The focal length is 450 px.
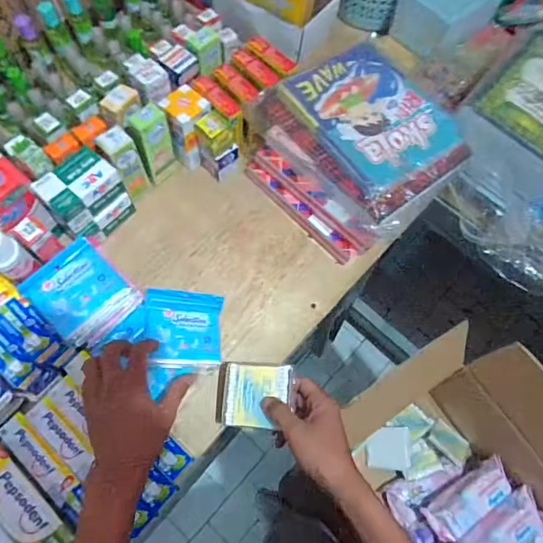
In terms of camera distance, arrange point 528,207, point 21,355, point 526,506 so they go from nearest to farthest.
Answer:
point 21,355 → point 528,207 → point 526,506

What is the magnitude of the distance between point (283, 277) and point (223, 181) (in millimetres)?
179

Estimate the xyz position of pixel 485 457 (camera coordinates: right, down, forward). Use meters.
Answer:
(0.391, 0.340, 0.832)

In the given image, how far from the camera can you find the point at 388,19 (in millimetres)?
806

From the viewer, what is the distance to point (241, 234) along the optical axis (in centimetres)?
66.5

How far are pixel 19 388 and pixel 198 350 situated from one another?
0.667 feet

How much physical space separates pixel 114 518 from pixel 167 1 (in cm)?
77.5

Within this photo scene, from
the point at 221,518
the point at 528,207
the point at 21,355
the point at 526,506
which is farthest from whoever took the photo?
the point at 221,518

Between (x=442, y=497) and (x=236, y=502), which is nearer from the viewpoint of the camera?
(x=442, y=497)

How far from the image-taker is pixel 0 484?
49.6 centimetres

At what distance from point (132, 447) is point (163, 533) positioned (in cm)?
90.6

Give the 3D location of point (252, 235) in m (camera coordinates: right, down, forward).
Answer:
(-0.028, -0.052, 0.666)

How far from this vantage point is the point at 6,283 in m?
0.536

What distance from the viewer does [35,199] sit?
1.852 ft

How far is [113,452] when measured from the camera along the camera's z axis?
43.5 centimetres

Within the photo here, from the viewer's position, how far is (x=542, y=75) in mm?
627

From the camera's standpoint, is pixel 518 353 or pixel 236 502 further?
pixel 236 502

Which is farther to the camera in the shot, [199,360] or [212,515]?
[212,515]

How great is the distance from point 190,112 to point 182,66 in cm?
8.4

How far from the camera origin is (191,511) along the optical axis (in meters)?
1.216

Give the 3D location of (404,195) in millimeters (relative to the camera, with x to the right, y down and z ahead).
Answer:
(169, -97, 579)

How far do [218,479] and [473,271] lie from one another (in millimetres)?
892

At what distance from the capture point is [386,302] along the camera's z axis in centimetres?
146.7
